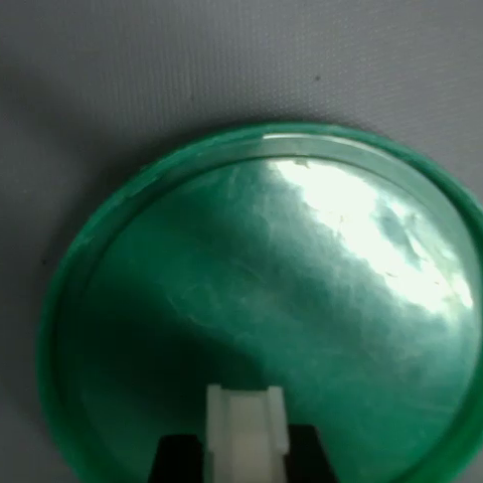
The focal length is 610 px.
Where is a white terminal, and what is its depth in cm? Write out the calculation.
Pixel: (247, 430)
Edge pixels: (207, 434), (287, 434)
Apparent span = 287 - 207 = 80 px
Real span ≈ 1.2 cm
Depth = focal length × real span / apparent span = 610 × 1.2 / 80 = 9.2 cm
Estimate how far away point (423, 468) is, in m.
0.13
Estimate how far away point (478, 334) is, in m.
0.12
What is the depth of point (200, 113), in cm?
10.5
